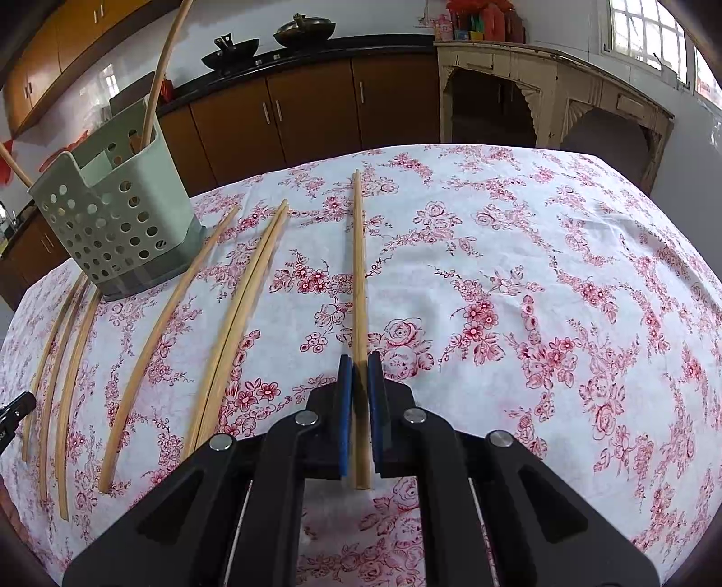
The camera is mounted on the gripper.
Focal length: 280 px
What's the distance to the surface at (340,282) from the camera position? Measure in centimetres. I'd estimate 16.9 centimetres.
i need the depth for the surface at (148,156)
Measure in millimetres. Looks like 133 millimetres.
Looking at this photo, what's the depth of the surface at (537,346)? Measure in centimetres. It's about 12.5 centimetres away.
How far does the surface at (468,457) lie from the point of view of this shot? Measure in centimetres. Estimated at 6.5 centimetres.
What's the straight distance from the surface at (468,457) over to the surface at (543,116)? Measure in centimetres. Around 78.3 centimetres, point to point.
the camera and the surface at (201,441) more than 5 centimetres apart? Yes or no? yes
